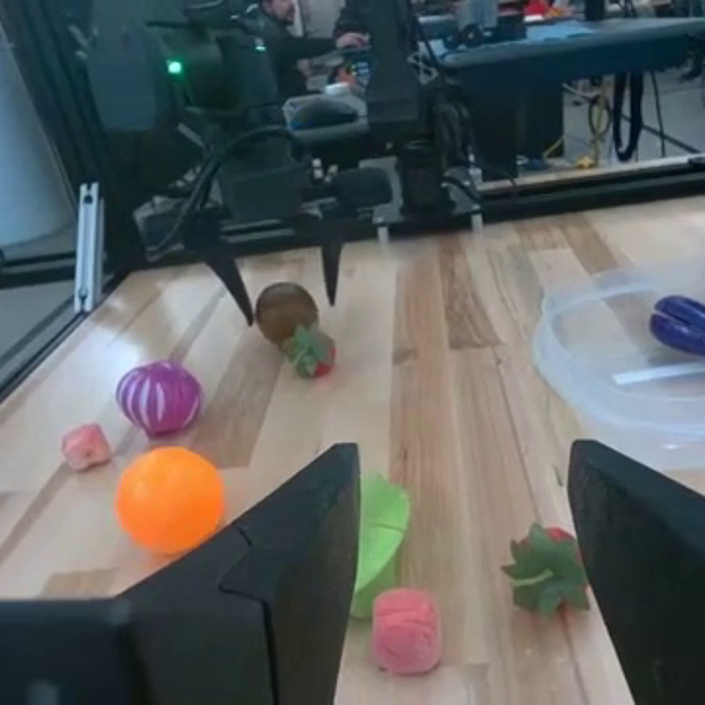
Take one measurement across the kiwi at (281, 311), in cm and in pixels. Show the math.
True size ≈ 4.7 cm
Edge pixels: (257, 325), (310, 295)
Size in pixels = √((310 - 257)² + (325 - 295)²) = 61 px
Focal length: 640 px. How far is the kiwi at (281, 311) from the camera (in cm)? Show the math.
Depth = focal length · true size / size in pixels = 640 · 4.7 / 61 = 49.3 cm
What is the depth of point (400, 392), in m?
0.439
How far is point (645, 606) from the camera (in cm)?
8.0
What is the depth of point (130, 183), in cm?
72.7
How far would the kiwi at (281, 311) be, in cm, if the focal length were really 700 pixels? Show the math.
Depth = focal length · true size / size in pixels = 700 · 4.7 / 61 = 53.9 cm
